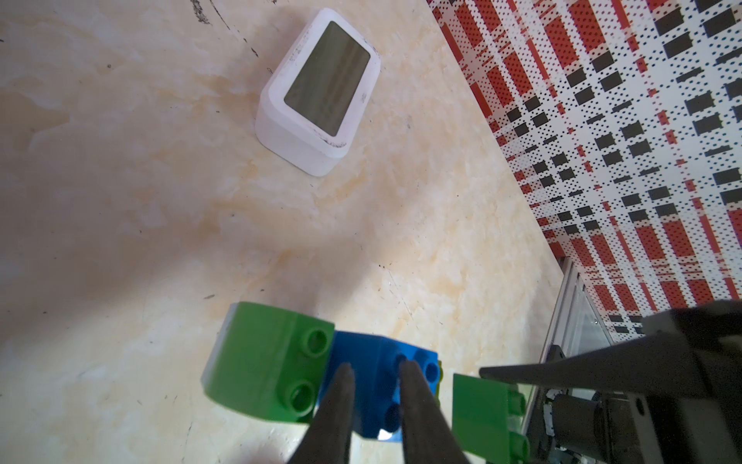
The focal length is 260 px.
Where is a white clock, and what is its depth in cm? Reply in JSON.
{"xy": [315, 95], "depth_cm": 21.3}
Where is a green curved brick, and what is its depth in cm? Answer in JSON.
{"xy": [264, 372], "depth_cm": 8.5}
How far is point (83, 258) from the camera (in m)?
0.151
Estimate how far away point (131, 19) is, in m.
0.191
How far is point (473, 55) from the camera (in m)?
0.480
